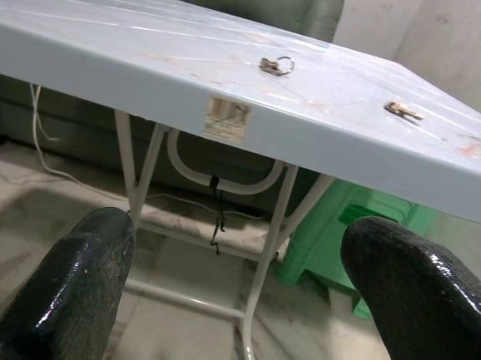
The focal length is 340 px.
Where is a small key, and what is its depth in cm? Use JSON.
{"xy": [399, 108], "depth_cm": 36.5}
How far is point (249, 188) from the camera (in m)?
0.79
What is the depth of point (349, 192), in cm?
93.4
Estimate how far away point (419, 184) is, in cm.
27.4
